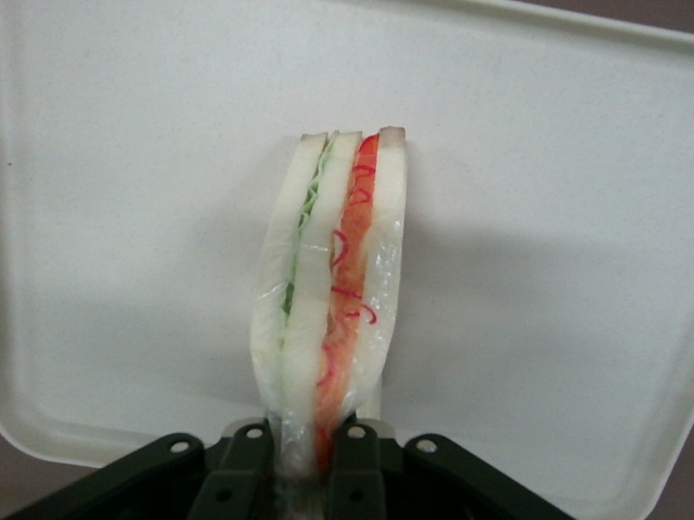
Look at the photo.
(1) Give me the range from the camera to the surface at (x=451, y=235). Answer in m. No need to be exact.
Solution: 0.21
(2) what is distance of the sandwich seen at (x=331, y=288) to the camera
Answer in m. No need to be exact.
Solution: 0.13
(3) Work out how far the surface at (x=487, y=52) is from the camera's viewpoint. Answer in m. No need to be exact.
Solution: 0.19
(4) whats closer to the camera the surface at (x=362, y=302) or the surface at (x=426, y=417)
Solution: surface at (x=362, y=302)
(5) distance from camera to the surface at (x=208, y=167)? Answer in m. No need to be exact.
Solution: 0.20
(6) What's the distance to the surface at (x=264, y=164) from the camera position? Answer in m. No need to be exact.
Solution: 0.20
